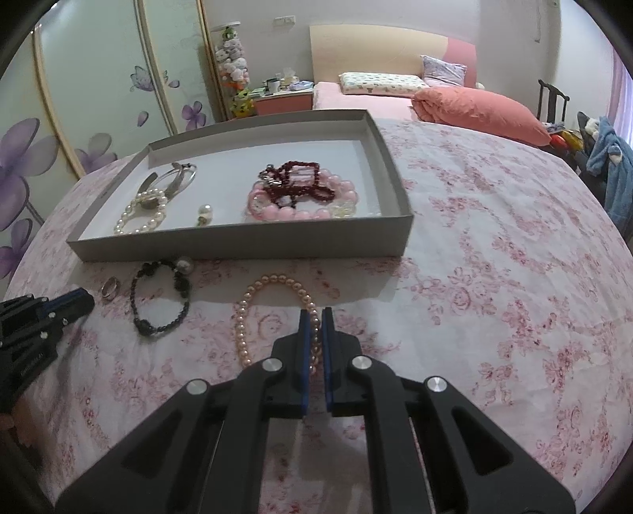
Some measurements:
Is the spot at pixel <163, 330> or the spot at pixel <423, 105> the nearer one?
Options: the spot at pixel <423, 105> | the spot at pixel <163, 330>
the spot at pixel <163, 330>
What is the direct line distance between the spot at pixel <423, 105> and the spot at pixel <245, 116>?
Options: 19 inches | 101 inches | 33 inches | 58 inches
58 inches
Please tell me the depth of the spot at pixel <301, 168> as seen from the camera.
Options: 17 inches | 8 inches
8 inches
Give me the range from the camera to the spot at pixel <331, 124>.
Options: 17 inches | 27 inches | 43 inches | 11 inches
11 inches
